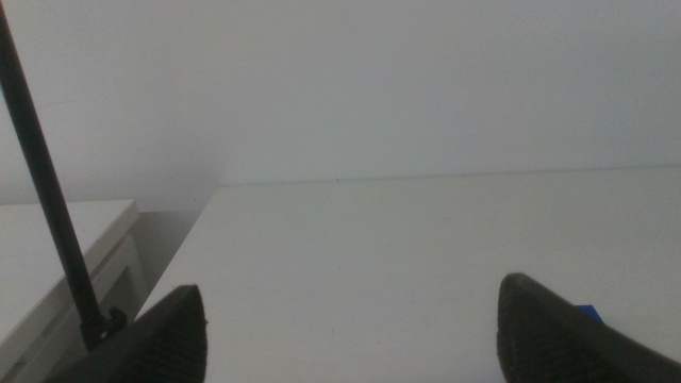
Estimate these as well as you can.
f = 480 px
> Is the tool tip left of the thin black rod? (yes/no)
No.
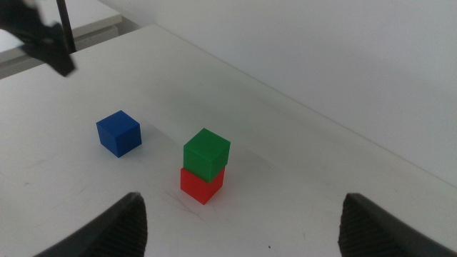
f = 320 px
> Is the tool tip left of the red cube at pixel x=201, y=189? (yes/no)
No.
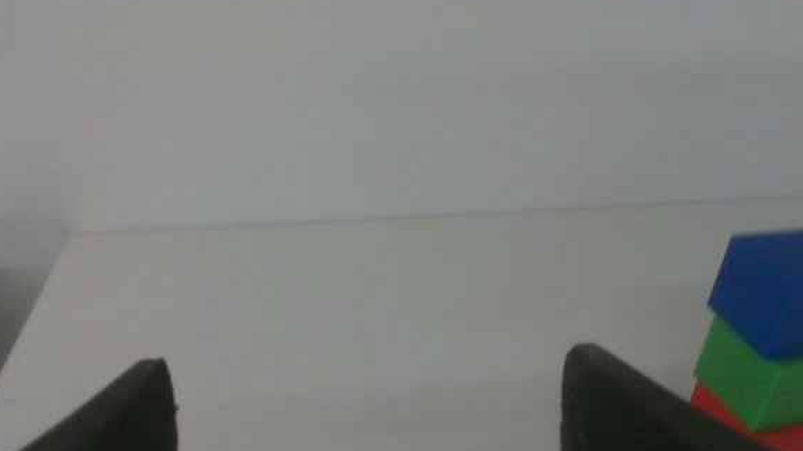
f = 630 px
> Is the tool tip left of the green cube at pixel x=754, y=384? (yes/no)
Yes.
